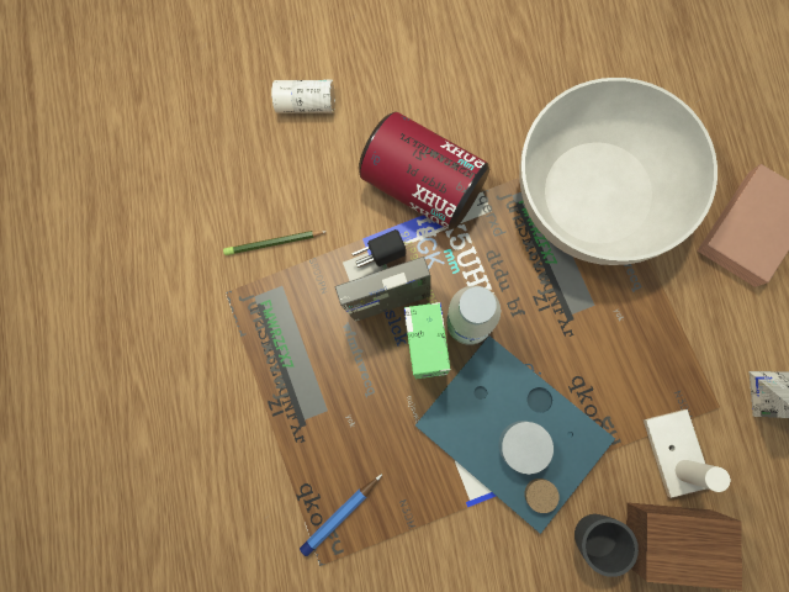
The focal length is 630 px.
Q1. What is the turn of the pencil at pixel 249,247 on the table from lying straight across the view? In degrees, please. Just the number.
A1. 11

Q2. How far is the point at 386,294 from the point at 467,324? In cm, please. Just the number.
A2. 7.5

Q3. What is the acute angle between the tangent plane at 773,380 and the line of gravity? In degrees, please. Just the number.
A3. 26

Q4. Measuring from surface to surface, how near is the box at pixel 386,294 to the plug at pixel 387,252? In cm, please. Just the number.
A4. 2.7

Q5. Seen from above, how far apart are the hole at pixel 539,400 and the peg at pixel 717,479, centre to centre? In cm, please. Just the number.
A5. 14.7

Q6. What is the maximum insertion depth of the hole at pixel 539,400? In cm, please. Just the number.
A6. 0.7

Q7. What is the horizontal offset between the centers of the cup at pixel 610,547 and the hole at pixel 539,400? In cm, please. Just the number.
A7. 13.5

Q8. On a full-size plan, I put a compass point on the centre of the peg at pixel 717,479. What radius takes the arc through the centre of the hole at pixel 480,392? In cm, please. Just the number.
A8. 20.1

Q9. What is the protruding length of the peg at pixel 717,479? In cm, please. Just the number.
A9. 6.5

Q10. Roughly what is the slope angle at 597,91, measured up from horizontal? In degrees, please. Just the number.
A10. 84

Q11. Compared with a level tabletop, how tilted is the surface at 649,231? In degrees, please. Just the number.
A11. 46

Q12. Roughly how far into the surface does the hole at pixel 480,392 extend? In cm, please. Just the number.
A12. 0.5

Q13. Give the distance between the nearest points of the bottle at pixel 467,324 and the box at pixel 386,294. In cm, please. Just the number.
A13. 2.4

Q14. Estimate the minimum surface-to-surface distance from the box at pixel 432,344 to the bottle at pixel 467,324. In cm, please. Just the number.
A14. 0.7

